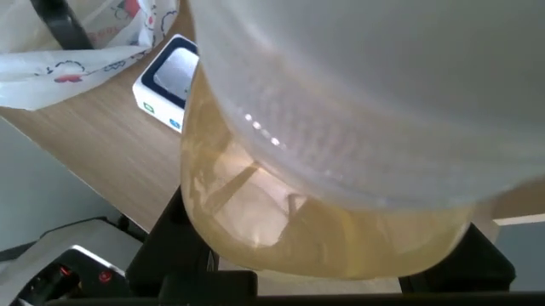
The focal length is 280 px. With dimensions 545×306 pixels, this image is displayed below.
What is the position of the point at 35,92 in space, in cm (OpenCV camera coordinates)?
(-30.9, -7.9, 35.9)

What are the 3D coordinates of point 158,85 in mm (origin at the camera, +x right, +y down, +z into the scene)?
(-157, -93, 384)

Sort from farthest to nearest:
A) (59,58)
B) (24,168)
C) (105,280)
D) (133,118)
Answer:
(24,168) > (105,280) > (133,118) > (59,58)

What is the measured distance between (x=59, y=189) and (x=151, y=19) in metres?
0.93

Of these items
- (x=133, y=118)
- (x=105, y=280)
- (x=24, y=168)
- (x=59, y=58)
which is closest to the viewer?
(x=59, y=58)

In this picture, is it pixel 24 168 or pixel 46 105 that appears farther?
pixel 24 168

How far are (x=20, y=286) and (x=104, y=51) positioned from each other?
76.6 centimetres

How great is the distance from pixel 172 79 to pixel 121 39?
13.1 cm

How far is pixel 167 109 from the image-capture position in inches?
15.13

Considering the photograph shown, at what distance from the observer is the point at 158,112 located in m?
0.40

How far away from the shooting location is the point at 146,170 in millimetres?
397

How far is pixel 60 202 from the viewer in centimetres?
101.0

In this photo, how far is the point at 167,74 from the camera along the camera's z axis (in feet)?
1.28

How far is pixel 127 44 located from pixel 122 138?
0.15 meters

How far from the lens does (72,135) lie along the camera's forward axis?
394 millimetres

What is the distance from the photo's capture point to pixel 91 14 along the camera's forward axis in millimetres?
461

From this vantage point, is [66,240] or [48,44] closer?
[48,44]

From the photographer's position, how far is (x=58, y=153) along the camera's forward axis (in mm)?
381

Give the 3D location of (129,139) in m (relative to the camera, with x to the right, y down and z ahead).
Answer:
(-0.211, -0.019, 0.407)

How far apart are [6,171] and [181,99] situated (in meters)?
1.07

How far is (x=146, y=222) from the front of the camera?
1.225 ft

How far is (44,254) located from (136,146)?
0.67 metres

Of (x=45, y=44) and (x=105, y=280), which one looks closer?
(x=45, y=44)
